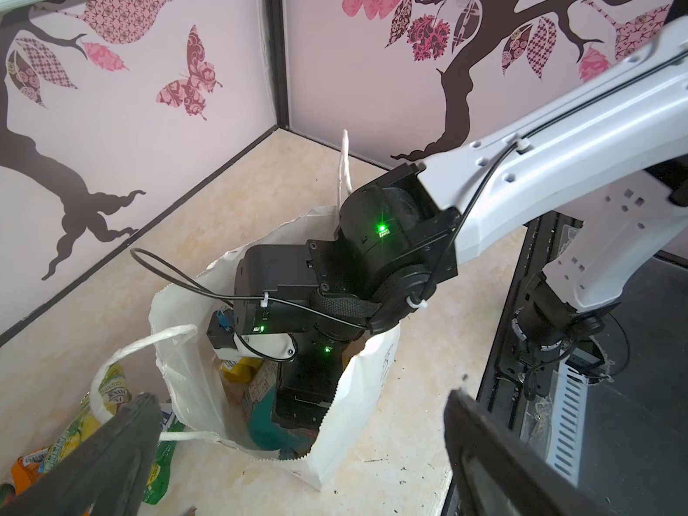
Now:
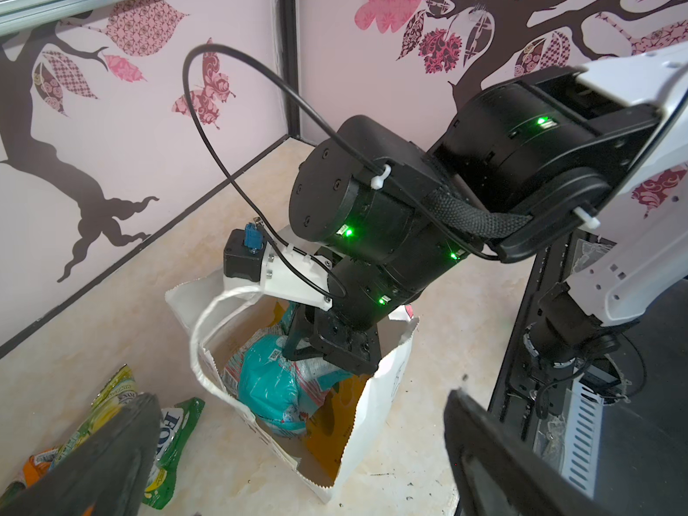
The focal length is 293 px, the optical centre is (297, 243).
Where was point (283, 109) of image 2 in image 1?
[272, 100]
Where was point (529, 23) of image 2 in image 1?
[517, 9]
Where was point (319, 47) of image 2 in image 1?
[307, 35]
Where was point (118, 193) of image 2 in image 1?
[103, 187]
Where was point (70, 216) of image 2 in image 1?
[52, 212]
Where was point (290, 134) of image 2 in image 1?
[278, 124]
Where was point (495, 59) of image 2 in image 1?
[483, 45]
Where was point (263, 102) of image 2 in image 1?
[250, 93]
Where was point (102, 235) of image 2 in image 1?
[87, 230]
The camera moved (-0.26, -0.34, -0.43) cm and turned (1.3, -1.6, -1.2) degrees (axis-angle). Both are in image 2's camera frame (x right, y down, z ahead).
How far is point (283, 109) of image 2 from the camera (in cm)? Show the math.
Same point in image 1: (272, 100)
Lens distortion: small, but non-square pixels can throw off triangulation
Depth ≈ 93.8 cm
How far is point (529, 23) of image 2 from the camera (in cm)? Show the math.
Same point in image 1: (517, 9)
Lens distortion: small, but non-square pixels can throw off triangulation
Depth ≈ 50.3 cm
